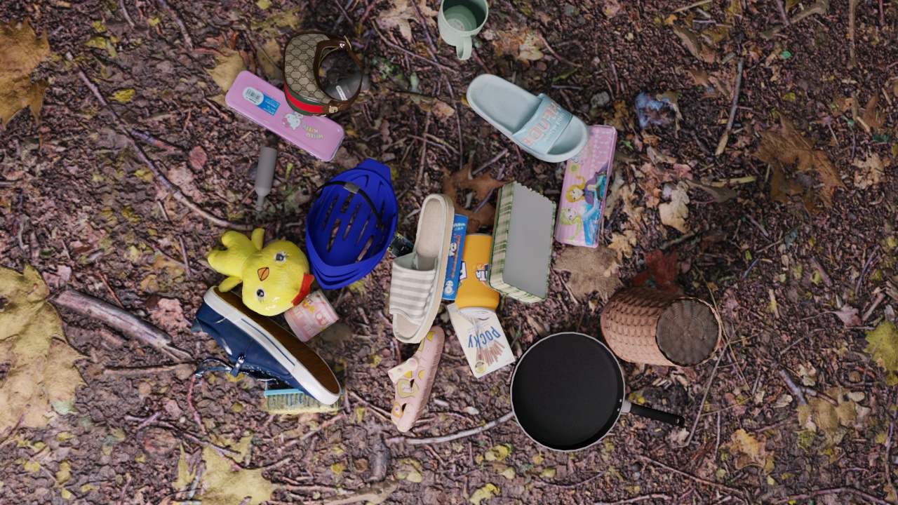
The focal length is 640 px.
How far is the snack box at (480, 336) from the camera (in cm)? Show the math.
Edge pixels: (452, 303), (483, 376)
Actual size across the view ≈ 14.9 cm
Size in the image = sqrt((483 - 452)^2 + (376 - 303)^2) = 79 px
Distance from the camera = focal length * actual size / size in the image = 640 * 14.9 / 79 = 120.7 cm
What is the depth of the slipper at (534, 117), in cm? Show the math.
Edge pixels: (472, 80), (578, 153)
Actual size across the view ≈ 23.8 cm
Size in the image = sqrt((578 - 472)^2 + (153 - 80)^2) = 129 px
Distance from the camera = focal length * actual size / size in the image = 640 * 23.8 / 129 = 118.1 cm
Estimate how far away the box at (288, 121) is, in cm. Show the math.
Edge pixels: (231, 85), (338, 147)
Actual size across the view ≈ 22.4 cm
Size in the image = sqrt((338 - 231)^2 + (147 - 85)^2) = 124 px
Distance from the camera = focal length * actual size / size in the image = 640 * 22.4 / 124 = 115.6 cm
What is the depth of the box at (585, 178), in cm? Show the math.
Edge pixels: (597, 124), (574, 245)
Actual size across the view ≈ 23.7 cm
Size in the image = sqrt((597 - 574)^2 + (245 - 124)^2) = 123 px
Distance from the camera = focal length * actual size / size in the image = 640 * 23.7 / 123 = 123.3 cm
